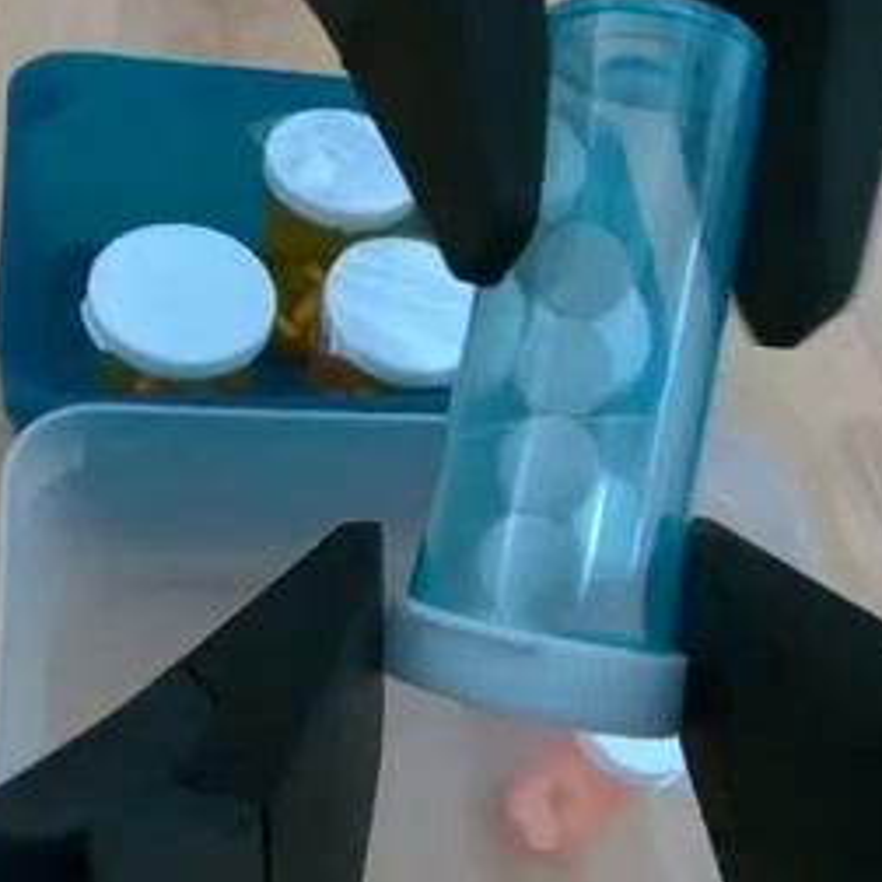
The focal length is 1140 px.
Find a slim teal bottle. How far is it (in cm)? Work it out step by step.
Location: (530, 628)
Edge pixels: (466, 340), (712, 373)
Apparent size = √((712 − 466)² + (373 − 340)²) = 248 px
Real size ≈ 2.1 cm
Distance = focal length × real size / apparent size = 1140 × 2.1 / 248 = 9.7 cm
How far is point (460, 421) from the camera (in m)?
0.098
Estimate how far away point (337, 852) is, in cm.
7.9
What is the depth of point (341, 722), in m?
0.078
